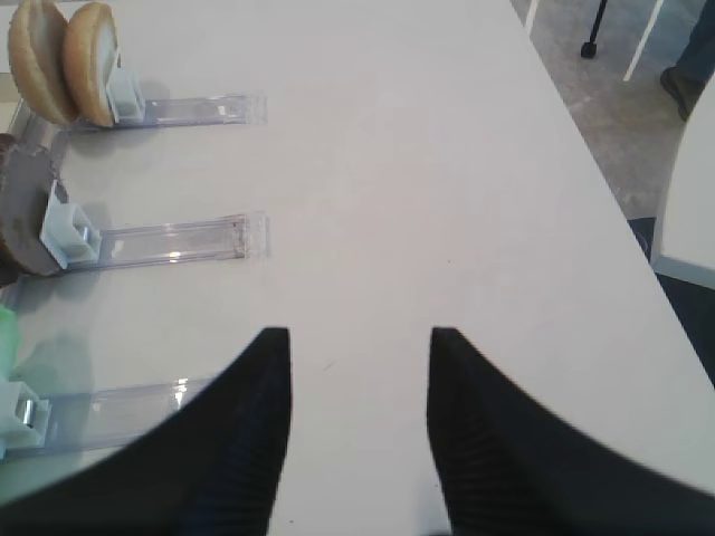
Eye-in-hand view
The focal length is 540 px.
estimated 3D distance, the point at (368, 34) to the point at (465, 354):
48.3 cm.
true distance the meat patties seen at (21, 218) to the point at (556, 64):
189.3 cm.
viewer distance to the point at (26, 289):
33.7 cm.
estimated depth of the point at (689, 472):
28.8 cm.
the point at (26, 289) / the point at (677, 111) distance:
188.7 cm.
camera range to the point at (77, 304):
33.3 cm.
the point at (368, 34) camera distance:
52.9 cm.
